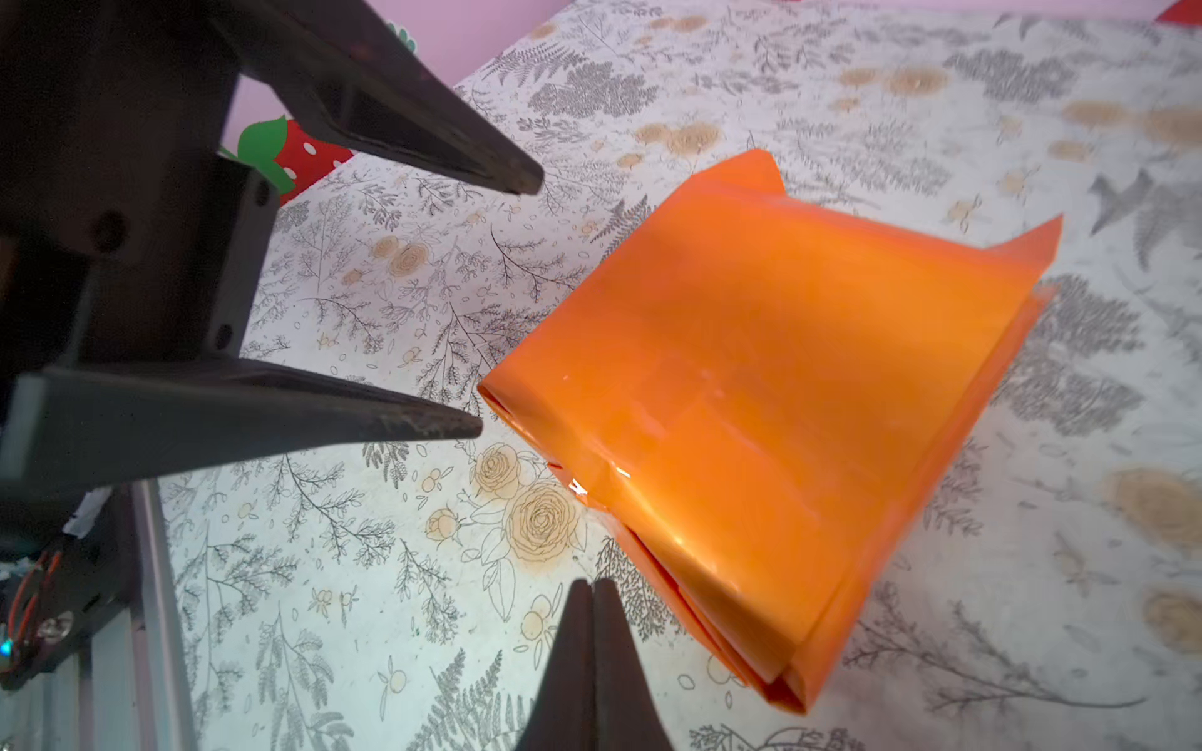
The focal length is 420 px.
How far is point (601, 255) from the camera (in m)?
0.31
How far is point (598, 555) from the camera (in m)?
0.20
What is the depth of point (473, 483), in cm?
23.8
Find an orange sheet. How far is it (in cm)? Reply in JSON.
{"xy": [749, 392], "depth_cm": 13.6}
